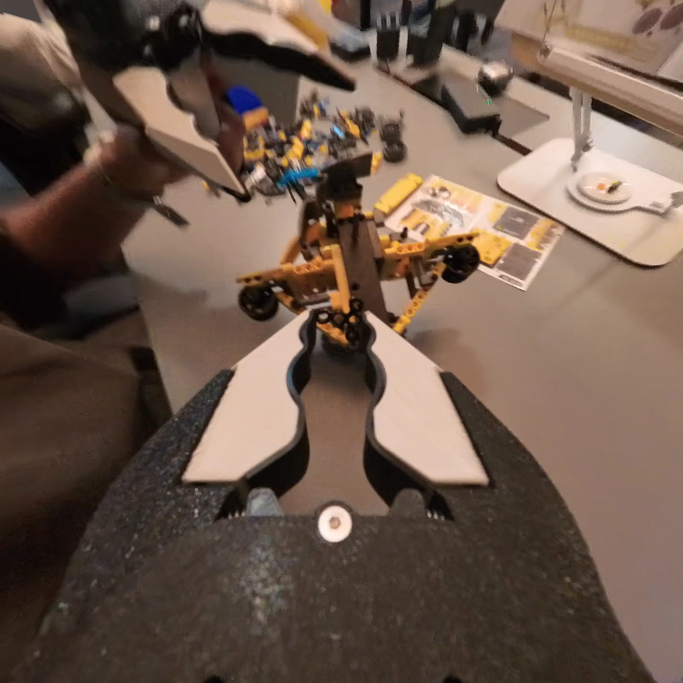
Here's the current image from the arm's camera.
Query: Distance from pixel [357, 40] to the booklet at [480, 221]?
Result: 57.5 centimeters
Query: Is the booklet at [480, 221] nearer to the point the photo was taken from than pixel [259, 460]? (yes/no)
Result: no
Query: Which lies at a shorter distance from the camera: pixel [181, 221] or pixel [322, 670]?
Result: pixel [322, 670]
